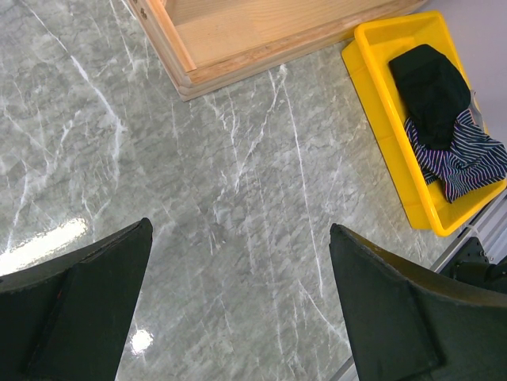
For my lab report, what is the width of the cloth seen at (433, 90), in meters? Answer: About 0.109 m, judging by the image.
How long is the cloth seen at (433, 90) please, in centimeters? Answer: I'd say 17.8 cm.
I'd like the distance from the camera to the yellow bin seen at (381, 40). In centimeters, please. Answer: Roughly 57.2 cm from the viewpoint.
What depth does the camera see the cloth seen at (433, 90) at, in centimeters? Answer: That's 55.4 cm.
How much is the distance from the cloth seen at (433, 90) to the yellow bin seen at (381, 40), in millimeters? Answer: Looks like 134 mm.
